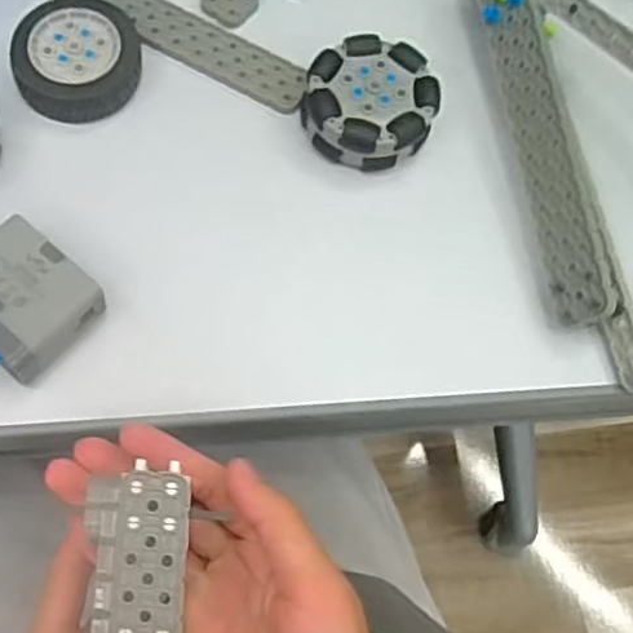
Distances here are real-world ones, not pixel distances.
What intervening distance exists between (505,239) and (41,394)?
22.3 centimetres

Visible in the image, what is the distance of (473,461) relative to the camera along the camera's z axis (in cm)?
109.3

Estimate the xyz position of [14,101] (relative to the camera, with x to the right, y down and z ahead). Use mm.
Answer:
(-143, -100, 369)

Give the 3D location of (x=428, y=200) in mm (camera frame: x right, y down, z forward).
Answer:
(50, -52, 391)

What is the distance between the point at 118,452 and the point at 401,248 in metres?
0.165

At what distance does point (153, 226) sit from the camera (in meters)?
0.366

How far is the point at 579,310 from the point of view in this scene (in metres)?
0.358

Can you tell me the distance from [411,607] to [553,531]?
58.2cm

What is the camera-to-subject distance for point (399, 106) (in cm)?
38.2

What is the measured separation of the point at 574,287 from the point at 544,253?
0.074ft

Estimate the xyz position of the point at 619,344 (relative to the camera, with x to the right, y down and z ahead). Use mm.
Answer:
(129, 15, 365)

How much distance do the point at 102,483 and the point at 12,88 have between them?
0.665 ft

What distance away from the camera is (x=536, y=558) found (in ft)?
3.045

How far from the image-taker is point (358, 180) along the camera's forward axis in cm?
38.9

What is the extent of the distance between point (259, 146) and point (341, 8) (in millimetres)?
99

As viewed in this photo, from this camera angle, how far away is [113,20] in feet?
1.276

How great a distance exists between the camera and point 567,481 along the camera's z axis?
1.000 meters

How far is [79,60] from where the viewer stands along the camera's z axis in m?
0.378
